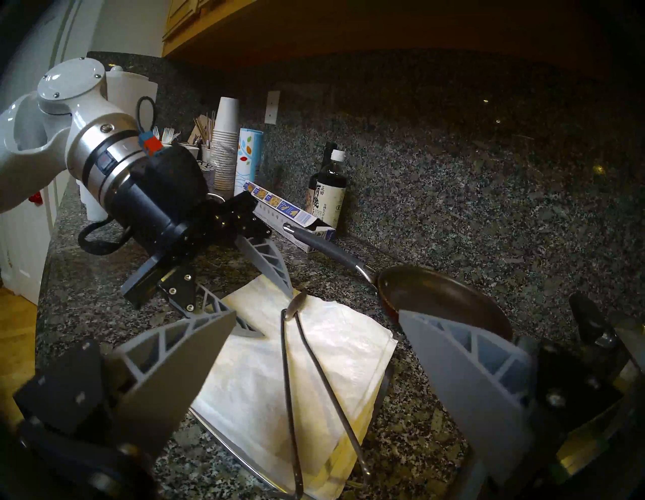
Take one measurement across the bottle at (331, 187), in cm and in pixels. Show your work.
True size ≈ 6.6 cm
Edges: (316, 184), (345, 191)
Size in the image = √((345 − 316)² + (191 − 184)²) = 30 px
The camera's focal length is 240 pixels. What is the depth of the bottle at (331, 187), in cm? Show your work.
Depth = focal length × true size ÷ size in the image = 240 × 6.6 ÷ 30 = 52.8 cm
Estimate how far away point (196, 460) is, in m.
0.15
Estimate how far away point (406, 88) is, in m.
0.49
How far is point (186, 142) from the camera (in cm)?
102.3
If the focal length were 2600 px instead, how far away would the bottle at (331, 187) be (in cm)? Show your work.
Depth = focal length × true size ÷ size in the image = 2600 × 6.6 ÷ 30 = 572.0 cm
